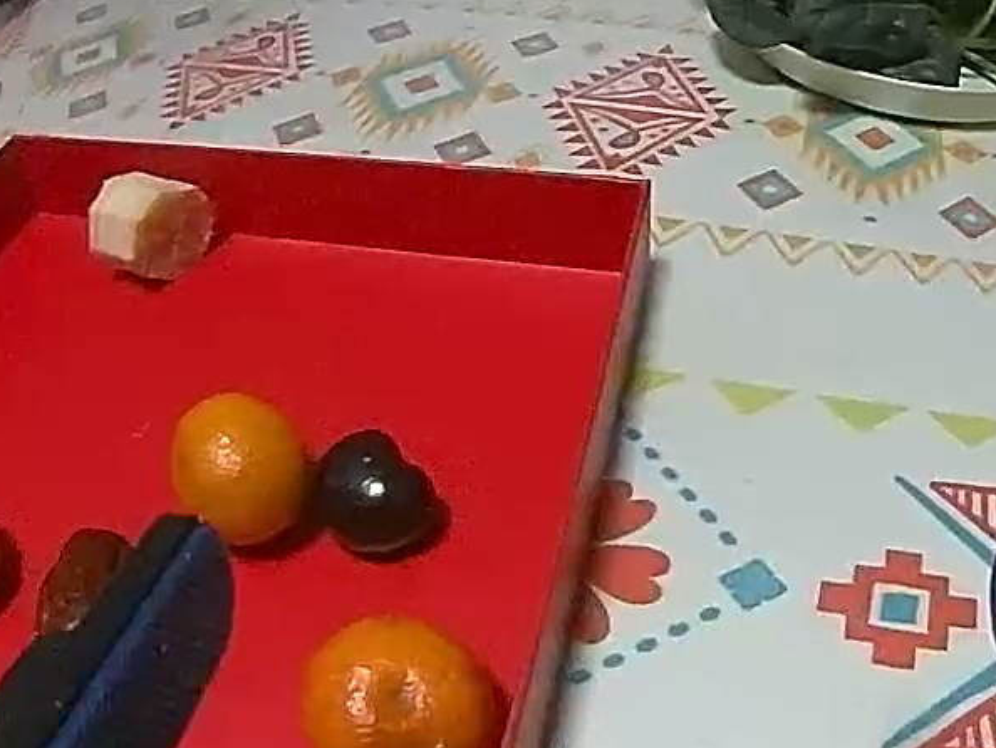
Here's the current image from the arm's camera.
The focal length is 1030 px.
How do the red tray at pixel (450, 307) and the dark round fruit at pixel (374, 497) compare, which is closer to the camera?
Should be the dark round fruit.
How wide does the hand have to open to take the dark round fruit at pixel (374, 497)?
Somewhere near 0.030 metres.
